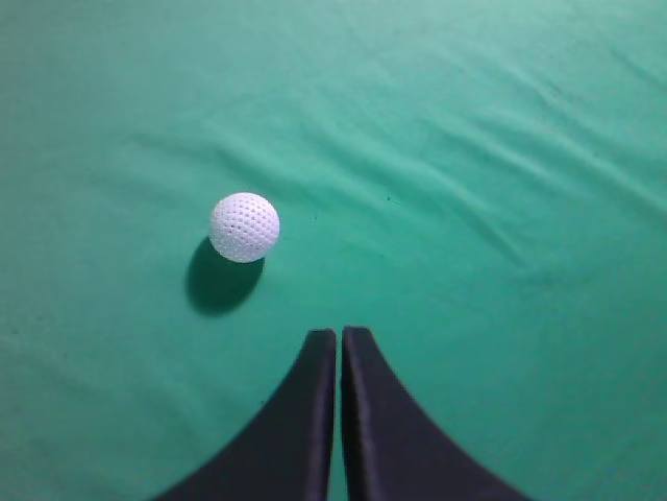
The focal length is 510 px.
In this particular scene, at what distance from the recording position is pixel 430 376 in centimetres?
31.3

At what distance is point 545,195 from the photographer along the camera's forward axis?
380 millimetres

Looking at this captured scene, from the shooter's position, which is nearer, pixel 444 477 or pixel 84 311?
pixel 444 477

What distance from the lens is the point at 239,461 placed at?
0.222 feet

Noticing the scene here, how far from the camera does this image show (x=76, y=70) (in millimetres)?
332

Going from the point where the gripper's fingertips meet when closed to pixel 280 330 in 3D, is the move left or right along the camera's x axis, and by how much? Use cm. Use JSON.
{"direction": "left", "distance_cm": 3.3}

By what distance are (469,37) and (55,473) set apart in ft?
1.335

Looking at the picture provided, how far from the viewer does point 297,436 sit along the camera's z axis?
0.245 feet

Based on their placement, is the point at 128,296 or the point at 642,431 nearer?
the point at 128,296

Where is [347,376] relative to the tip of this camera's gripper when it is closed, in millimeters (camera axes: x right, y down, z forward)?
(0, -4, -21)

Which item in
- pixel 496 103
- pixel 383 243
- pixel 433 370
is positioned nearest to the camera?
pixel 433 370

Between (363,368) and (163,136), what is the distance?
27.4 centimetres

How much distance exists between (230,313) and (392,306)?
0.328ft

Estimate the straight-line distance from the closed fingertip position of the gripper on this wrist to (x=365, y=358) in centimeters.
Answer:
2.2

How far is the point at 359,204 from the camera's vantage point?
0.343 metres

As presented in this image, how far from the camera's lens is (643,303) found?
36.6 centimetres

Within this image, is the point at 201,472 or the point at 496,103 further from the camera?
the point at 496,103

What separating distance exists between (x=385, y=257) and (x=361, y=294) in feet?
0.101

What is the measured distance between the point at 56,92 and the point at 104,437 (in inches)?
8.24

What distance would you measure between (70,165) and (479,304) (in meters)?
0.269

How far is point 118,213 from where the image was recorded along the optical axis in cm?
30.5

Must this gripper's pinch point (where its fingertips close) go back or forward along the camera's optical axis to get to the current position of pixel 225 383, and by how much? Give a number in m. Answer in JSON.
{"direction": "forward", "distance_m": 0.165}

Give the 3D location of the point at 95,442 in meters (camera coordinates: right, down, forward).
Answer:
(-0.121, 0.105, 0.262)

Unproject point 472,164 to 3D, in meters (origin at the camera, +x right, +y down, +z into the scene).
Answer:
(0.101, -0.050, 0.375)

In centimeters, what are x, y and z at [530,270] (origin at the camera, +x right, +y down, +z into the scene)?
(13.6, 2.6, 35.5)

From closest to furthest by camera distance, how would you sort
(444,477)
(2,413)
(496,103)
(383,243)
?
(444,477), (2,413), (383,243), (496,103)

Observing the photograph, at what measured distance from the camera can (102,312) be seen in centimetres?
28.4
